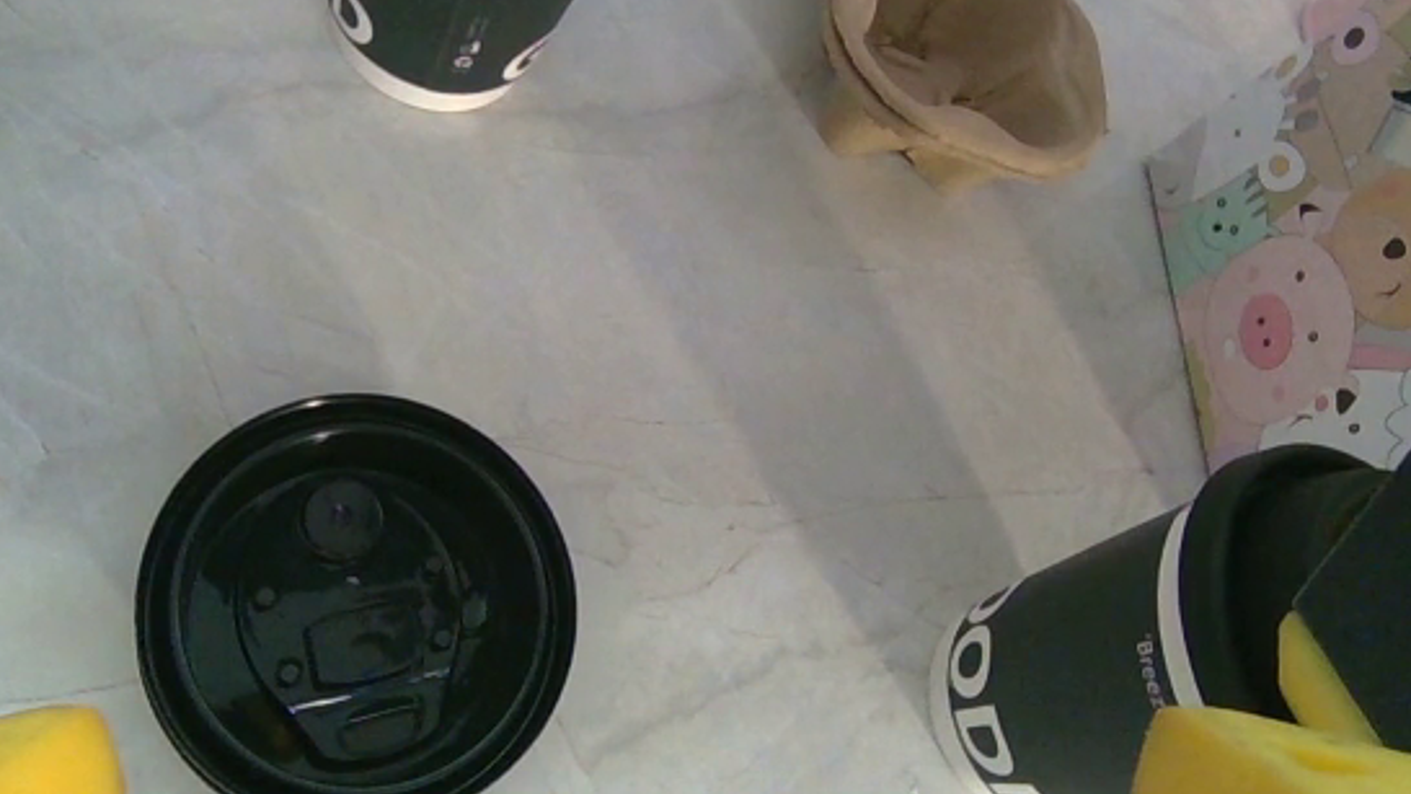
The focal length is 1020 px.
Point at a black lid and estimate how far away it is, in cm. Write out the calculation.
Position in the image: (357, 609)
Endpoints: (138, 612), (574, 612)
Apparent size = 574 - 138 = 436 px
True size ≈ 8.9 cm
Depth = focal length * true size / apparent size = 1020 * 8.9 / 436 = 20.8 cm
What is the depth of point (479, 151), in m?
0.304
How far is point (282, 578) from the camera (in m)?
0.219
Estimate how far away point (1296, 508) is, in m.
0.204
